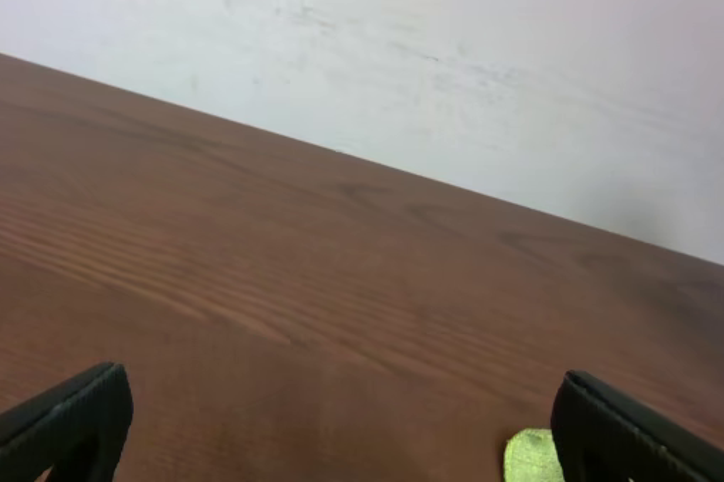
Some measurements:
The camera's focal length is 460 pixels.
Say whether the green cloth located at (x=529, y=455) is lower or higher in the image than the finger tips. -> lower
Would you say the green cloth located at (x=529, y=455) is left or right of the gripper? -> right
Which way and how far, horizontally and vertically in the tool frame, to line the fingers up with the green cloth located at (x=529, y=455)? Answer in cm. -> 12.2 right, then 18.8 down
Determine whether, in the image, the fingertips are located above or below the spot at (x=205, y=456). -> above
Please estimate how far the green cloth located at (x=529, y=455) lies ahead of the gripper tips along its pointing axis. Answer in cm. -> 12.8
